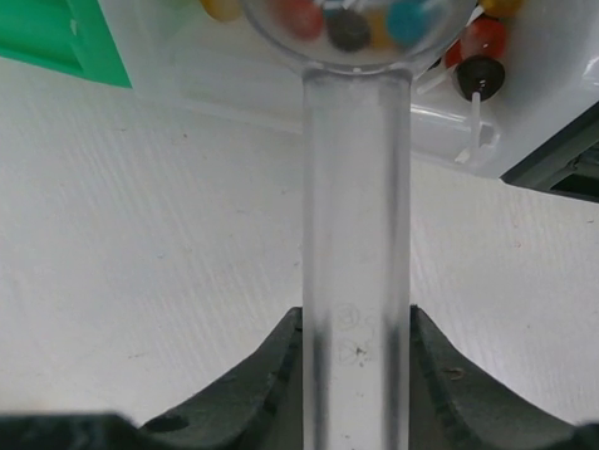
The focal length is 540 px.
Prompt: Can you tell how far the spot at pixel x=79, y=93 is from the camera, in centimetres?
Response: 21.6

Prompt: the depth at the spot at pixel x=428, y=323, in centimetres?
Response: 12.3

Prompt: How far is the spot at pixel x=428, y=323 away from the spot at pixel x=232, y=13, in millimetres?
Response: 106

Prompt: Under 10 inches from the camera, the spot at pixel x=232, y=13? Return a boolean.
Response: true

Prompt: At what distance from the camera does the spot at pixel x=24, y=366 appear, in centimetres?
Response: 26.9

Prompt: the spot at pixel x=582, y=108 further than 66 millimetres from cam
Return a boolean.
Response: true

